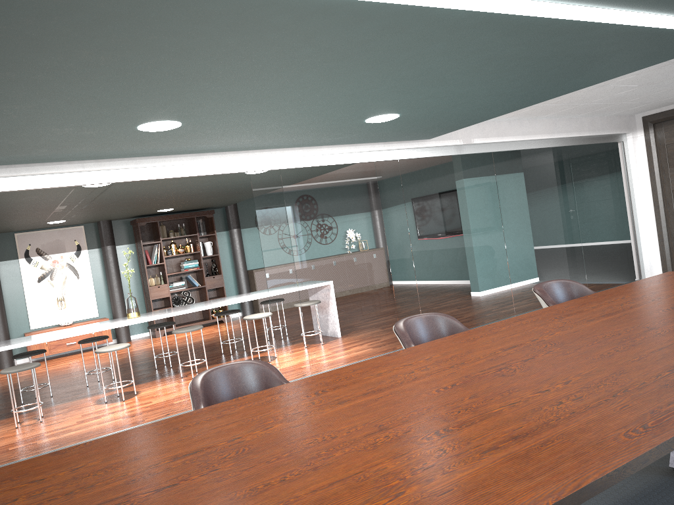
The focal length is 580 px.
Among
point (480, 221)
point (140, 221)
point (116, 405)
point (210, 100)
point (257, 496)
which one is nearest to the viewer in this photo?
point (257, 496)

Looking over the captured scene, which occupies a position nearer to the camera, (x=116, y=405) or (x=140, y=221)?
(x=116, y=405)

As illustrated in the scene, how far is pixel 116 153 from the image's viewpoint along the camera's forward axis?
398 cm

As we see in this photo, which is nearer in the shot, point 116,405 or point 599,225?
point 116,405

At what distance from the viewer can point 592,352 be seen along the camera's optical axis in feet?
6.96

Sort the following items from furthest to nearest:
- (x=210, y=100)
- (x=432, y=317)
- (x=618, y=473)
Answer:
(x=432, y=317) > (x=210, y=100) > (x=618, y=473)

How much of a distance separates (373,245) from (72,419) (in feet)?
10.1

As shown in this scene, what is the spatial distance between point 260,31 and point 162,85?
690 millimetres

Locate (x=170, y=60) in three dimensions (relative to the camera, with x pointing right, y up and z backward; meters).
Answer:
(-0.65, 0.75, -2.27)

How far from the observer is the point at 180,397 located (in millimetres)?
5322

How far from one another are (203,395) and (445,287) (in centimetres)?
380

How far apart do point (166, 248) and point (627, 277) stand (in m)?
7.07

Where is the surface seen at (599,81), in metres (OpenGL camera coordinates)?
(1.81, 1.18, -4.03)

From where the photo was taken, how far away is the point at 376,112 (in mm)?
3935

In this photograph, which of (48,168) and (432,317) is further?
(48,168)

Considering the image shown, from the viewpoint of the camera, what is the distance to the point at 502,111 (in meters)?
4.66

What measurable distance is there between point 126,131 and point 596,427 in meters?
2.91

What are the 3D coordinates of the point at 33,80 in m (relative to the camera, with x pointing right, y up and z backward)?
(-1.18, 0.67, -2.26)

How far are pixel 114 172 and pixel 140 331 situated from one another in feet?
20.5

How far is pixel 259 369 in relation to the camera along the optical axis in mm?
2618

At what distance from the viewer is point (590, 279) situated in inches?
275

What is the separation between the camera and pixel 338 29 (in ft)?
7.24

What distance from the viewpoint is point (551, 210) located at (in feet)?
22.0
